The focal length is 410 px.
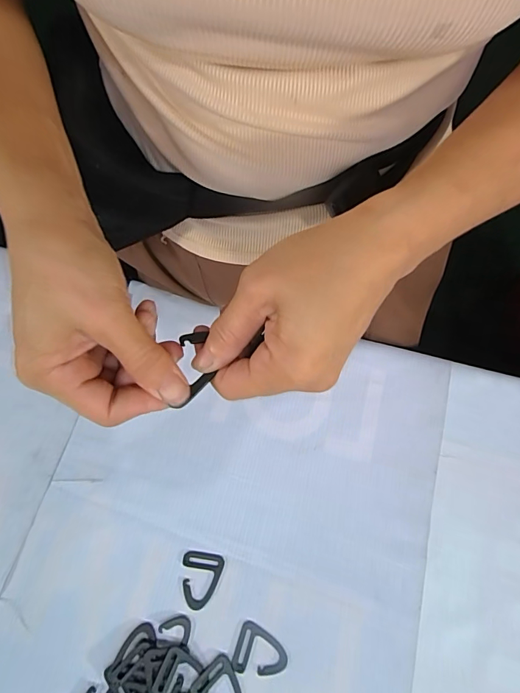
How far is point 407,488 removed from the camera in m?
0.39

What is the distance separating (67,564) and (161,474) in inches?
4.21

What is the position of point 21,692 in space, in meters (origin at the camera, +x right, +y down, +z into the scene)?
(-0.193, 0.280, 0.330)

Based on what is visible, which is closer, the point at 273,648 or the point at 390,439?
the point at 273,648

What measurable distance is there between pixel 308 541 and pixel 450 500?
0.468 feet

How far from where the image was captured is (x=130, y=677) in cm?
32.9

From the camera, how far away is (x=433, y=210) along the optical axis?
187 mm

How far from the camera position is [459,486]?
1.301 feet

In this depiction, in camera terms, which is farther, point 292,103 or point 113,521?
point 113,521

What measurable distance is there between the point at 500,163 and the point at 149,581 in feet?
1.31

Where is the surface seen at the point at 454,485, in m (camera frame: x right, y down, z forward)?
(0.189, 0.135, 0.397)

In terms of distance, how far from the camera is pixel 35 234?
183mm

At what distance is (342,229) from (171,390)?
110 mm

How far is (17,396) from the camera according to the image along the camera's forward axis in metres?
0.41

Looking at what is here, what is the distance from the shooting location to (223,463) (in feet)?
1.30

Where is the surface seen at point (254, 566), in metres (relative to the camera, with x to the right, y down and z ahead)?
(-0.005, 0.199, 0.368)

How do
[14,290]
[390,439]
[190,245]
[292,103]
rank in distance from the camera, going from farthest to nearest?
[390,439], [190,245], [292,103], [14,290]

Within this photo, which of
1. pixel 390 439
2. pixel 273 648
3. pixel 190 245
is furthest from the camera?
pixel 390 439

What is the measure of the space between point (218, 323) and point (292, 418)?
23.4cm

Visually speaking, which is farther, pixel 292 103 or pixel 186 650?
pixel 186 650

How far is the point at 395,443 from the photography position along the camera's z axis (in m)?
0.41

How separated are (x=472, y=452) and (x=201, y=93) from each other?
0.39 metres

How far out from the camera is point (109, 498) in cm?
38.0
